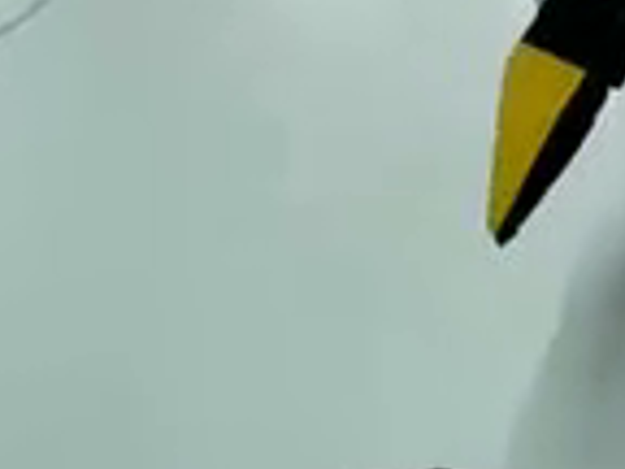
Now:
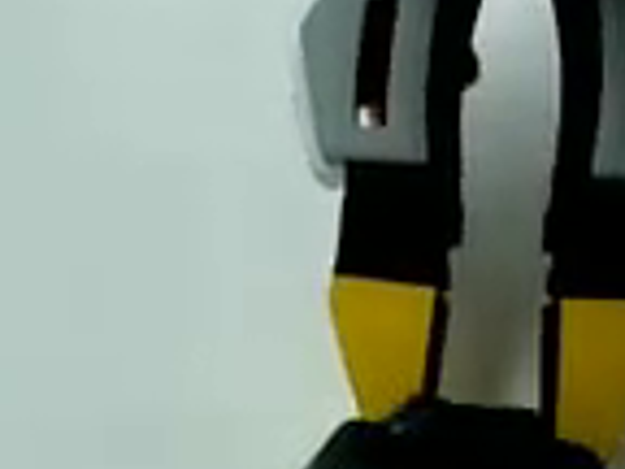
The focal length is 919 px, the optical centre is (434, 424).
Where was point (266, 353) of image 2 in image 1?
[364, 409]
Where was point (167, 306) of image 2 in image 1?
[283, 354]
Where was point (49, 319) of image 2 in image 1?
[177, 349]
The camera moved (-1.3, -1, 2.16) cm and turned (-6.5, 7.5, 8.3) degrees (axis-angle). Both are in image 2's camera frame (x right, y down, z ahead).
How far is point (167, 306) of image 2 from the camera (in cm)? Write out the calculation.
Same point in image 1: (283, 354)
Lens distortion: too large to triangulate
Depth: about 23.6 cm
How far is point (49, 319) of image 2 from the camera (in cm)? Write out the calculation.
Same point in image 1: (177, 349)
Lens distortion: too large to triangulate
Depth: about 23.5 cm
